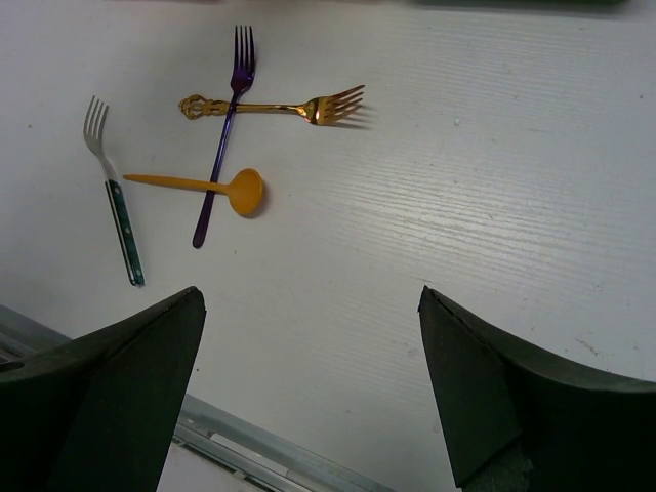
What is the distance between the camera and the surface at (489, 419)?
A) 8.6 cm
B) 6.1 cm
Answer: A
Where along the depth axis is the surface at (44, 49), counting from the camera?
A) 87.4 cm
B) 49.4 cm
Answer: B
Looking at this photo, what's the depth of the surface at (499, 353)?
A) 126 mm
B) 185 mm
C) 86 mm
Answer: C
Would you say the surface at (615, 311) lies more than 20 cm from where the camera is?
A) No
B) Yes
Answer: B
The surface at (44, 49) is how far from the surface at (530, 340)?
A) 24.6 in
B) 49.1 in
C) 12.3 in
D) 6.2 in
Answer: A
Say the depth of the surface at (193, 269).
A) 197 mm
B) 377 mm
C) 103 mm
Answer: B
